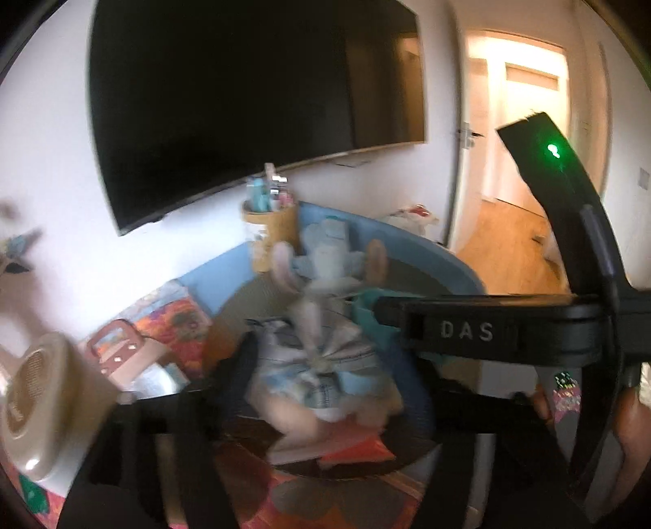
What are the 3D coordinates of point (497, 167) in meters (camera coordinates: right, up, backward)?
(2.143, 1.274, -2.332)

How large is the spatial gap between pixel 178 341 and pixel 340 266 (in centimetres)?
24.0

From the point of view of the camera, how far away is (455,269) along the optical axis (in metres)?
0.33

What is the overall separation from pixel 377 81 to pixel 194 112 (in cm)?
46.1

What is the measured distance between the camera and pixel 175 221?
384 millimetres

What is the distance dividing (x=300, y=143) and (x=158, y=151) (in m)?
0.25

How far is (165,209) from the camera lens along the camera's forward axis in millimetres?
290

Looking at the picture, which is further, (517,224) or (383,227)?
(517,224)

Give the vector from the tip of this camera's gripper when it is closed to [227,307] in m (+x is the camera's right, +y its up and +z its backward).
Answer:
(-0.112, -0.008, -0.143)

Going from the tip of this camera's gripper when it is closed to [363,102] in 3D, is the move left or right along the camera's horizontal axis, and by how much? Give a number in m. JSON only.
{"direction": "right", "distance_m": 0.094}

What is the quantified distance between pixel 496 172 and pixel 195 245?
328.5 cm

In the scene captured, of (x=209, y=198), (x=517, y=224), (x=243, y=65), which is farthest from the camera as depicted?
(x=517, y=224)

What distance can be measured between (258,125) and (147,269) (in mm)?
315

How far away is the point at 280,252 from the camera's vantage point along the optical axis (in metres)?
0.31

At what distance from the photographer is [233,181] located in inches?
13.84

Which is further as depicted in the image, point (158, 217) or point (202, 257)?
point (202, 257)

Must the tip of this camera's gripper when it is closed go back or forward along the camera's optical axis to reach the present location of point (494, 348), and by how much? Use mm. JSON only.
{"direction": "back", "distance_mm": 58}

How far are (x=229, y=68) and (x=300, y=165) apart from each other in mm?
225

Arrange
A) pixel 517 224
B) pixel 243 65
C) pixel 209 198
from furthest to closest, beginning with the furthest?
1. pixel 517 224
2. pixel 209 198
3. pixel 243 65

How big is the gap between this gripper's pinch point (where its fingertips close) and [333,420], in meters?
0.09

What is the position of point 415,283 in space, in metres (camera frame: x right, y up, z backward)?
(0.123, -0.017, -0.320)

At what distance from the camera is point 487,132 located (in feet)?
4.53

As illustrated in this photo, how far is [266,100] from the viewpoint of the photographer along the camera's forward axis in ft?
1.07

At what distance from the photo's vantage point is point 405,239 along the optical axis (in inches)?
14.52

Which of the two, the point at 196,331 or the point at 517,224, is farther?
the point at 517,224

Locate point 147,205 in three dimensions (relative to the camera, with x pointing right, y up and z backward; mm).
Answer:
(-237, 89, -268)

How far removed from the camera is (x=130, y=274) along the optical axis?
1.141ft
